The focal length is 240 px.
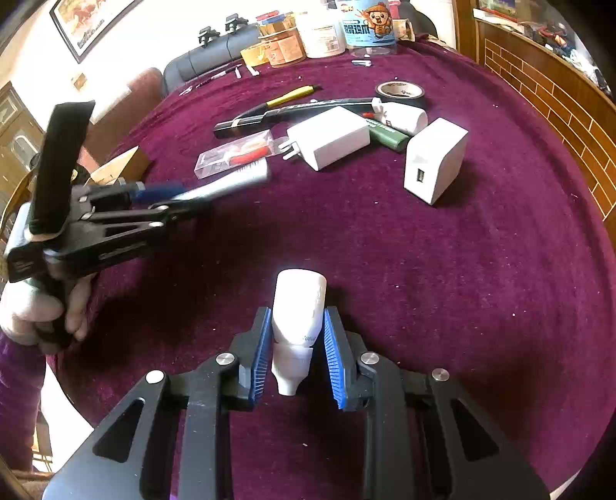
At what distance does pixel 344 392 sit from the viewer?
6.6cm

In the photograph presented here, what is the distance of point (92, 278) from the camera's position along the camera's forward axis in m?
0.211

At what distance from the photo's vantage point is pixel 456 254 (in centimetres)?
11.8

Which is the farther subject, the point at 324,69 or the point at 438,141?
the point at 324,69

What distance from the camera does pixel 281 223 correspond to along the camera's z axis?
0.542 feet

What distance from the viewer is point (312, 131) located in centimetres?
17.1

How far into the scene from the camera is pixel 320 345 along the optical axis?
0.387 feet

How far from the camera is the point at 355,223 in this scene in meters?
0.149

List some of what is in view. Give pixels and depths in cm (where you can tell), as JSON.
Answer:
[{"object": "white cube adapter", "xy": [435, 165], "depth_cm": 10.8}, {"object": "small white bottle", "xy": [300, 292], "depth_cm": 11.2}, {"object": "white charger", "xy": [330, 137], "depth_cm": 16.3}, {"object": "white tube", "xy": [404, 115], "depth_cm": 15.7}, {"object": "wooden counter", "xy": [558, 103]}, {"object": "green marker", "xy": [389, 137], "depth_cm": 16.5}]

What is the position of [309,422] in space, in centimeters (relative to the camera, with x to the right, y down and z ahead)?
(0.7, 8.7, 9.8)

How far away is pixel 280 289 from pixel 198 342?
0.237 ft

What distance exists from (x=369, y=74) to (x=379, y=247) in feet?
0.964

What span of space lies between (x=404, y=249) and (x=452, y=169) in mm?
64

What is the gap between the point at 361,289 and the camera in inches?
4.98

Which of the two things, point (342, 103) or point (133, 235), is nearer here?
point (133, 235)

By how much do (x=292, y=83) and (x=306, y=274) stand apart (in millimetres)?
334

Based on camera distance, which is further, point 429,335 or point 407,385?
point 429,335

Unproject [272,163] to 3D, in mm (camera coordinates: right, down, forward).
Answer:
(-22, -80, 203)
